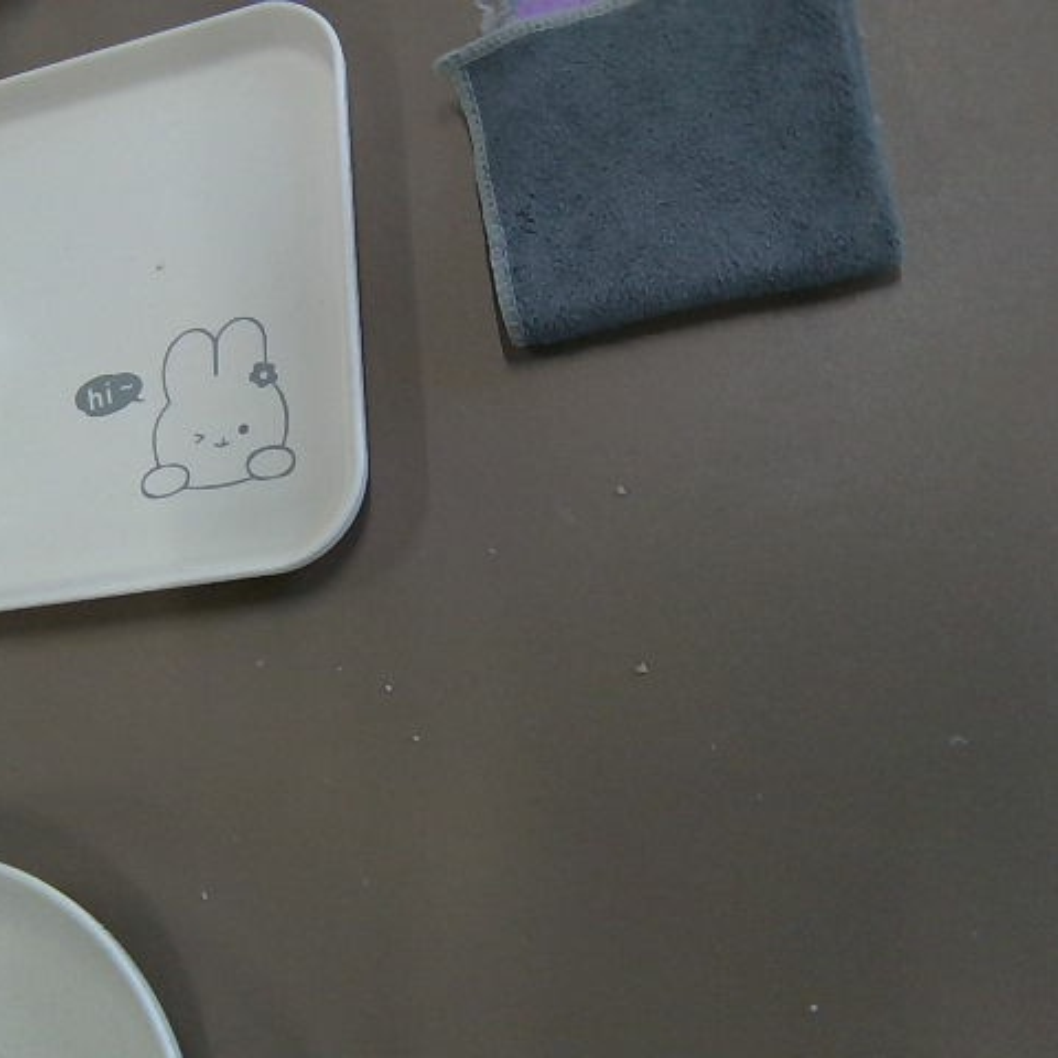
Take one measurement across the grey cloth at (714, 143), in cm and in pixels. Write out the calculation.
Real size ≈ 12.3 cm
Edges: (480, 192), (871, 111)
Size in the image = √((871 - 480)² + (192 - 111)²) = 399 px
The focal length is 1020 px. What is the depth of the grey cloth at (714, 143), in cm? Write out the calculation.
Depth = focal length × real size / size in the image = 1020 × 12.3 / 399 = 31.4 cm
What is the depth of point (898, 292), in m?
0.306
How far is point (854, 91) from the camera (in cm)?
31.3
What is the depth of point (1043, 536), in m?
0.280
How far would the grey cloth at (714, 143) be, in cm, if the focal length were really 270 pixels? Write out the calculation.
Depth = focal length × real size / size in the image = 270 × 12.3 / 399 = 8.3 cm
